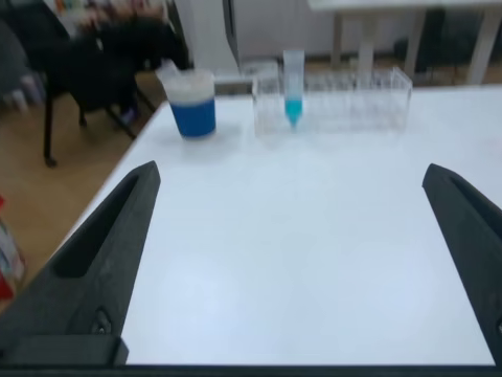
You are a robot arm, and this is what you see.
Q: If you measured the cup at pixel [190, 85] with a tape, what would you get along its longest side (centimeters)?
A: 10.8 cm
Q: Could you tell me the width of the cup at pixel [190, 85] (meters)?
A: 0.065 m
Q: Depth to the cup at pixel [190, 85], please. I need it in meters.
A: 0.524 m
